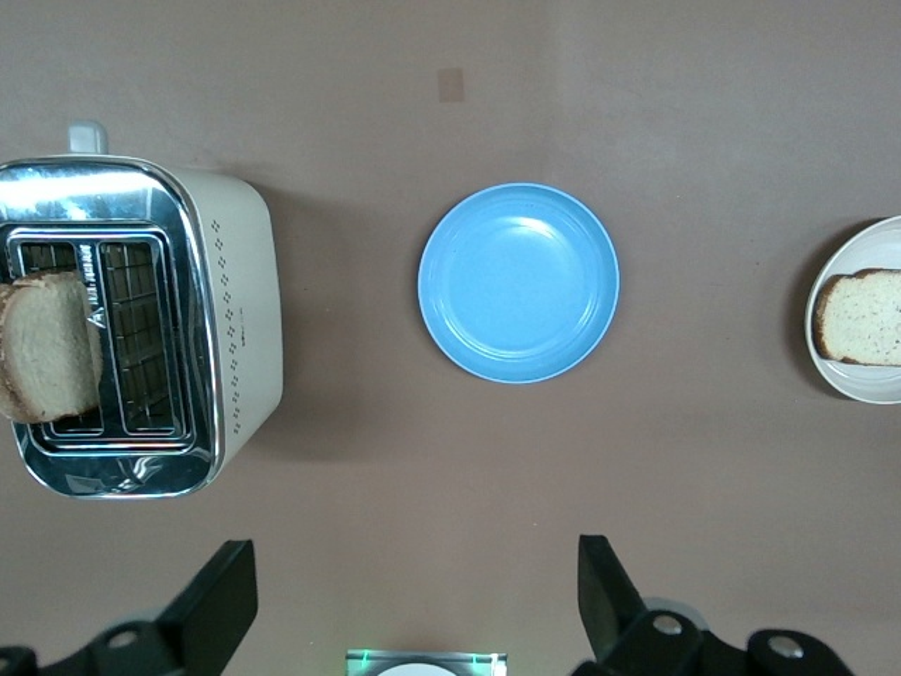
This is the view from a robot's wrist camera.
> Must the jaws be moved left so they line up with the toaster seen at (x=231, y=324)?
yes
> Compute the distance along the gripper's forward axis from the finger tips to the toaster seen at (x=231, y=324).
25.9 cm
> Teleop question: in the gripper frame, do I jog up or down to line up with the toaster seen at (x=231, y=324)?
up
